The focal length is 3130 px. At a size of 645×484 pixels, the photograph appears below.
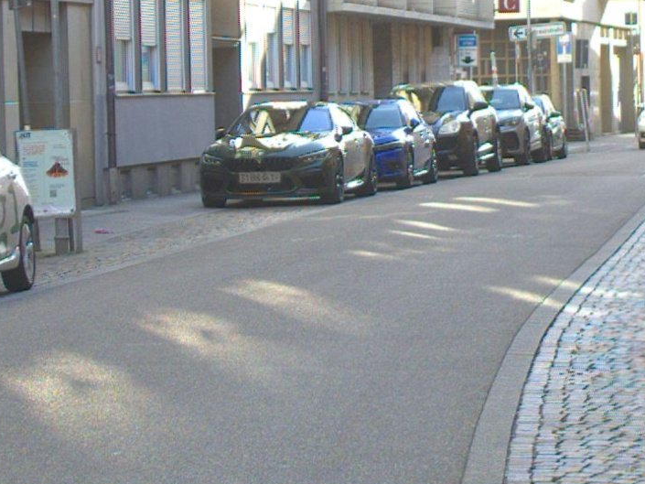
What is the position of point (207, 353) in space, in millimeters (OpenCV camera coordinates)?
(-650, 628, 17716)

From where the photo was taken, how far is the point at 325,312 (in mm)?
20689

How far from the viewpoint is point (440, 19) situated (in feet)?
233

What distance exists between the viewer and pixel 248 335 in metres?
18.9

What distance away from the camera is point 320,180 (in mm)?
41959

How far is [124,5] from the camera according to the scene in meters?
42.0

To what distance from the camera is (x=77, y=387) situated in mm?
15986

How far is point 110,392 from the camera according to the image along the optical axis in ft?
51.2

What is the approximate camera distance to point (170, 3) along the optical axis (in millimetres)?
44845

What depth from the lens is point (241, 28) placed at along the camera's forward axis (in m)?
51.6
